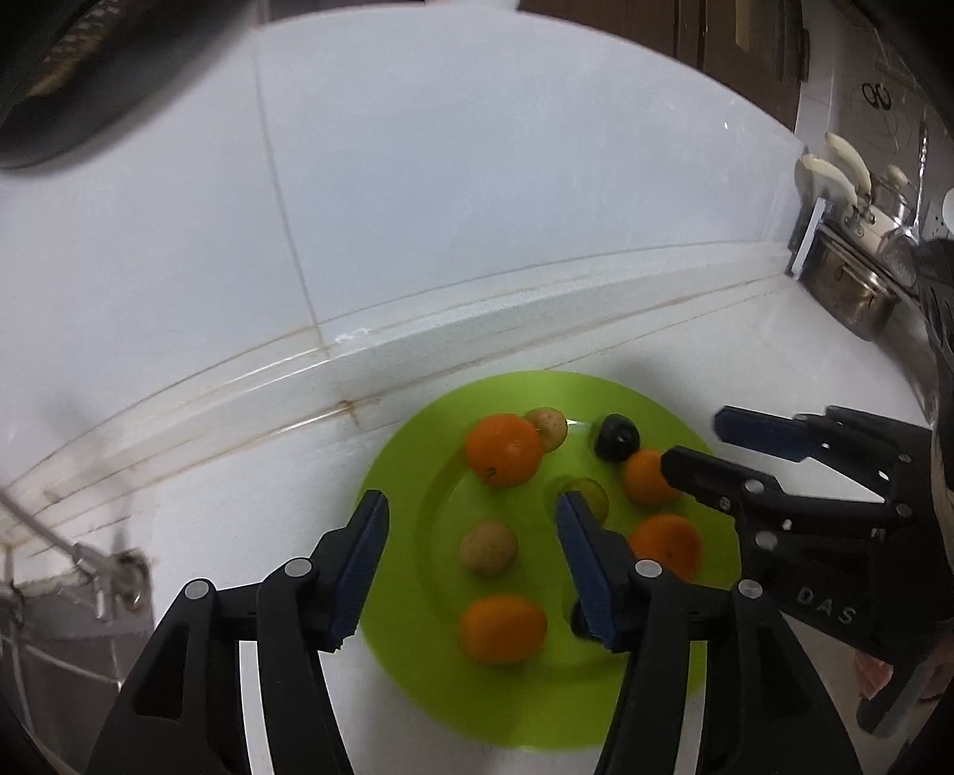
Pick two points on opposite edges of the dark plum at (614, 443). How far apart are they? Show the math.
Actual size ~ 2.9 cm
Opposite edges: (606, 462), (628, 417)
Apparent size = sqrt((628 - 606)**2 + (462 - 417)**2) = 50 px
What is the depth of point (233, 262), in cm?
15.5
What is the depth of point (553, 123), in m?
0.172
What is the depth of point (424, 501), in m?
0.188
